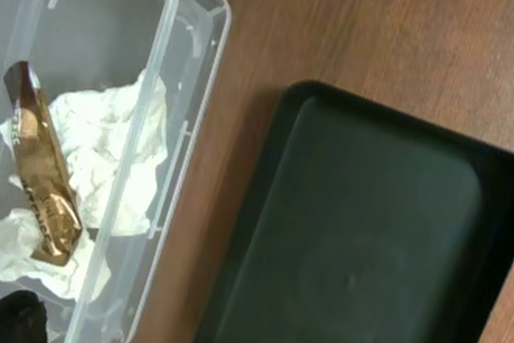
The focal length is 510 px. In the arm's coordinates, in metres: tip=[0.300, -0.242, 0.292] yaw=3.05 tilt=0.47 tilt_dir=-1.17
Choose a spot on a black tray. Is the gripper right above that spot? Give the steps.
Black tray: pixel (388, 207)
Going straight down, the gripper lands at: (375, 176)
Error right in the picture: about 0.010 m
Error up in the picture: about -0.024 m
Picture right, in the arm's axes = (cos(yaw), sin(yaw)) = (cos(3.05), sin(3.05)) = (-0.996, 0.091)
Picture up, in the arm's axes = (-sin(yaw), cos(yaw)) = (-0.091, -0.996)
Move = error right * picture right + error up * picture up = 0.010 * (-0.996, 0.091) + (-0.024) * (-0.091, -0.996) = (-0.008, 0.025) m
New position = tip + move = (0.300, -0.242) + (-0.008, 0.025) = (0.292, -0.217) m
Distance to move = sqrt((-0.008)^2 + 0.025^2) = 0.026 m
Lined up (within 0.02 m)? 0.026 >= 0.02, so no
